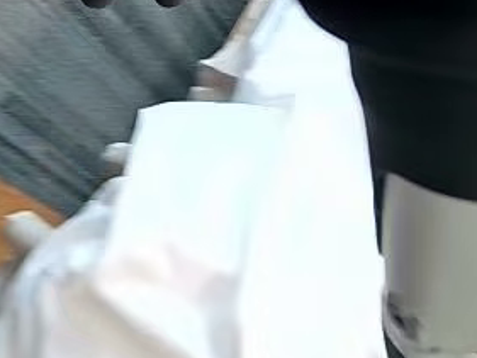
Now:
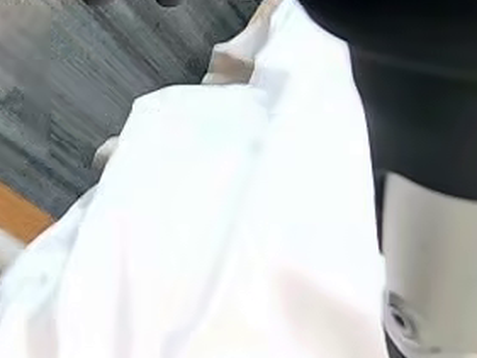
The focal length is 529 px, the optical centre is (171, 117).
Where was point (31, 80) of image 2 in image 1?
[28, 85]
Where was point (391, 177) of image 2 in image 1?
on the gripper
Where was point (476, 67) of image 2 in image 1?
on the gripper
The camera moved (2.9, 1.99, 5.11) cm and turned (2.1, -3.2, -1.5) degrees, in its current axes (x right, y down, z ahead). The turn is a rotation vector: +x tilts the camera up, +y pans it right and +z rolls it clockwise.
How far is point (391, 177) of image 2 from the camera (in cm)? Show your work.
Same point in image 1: it moves with the camera, so can't triangulate
Estimated depth: about 7.0 cm
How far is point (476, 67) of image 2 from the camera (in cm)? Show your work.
Same point in image 1: it moves with the camera, so can't triangulate
Estimated depth: about 5.4 cm
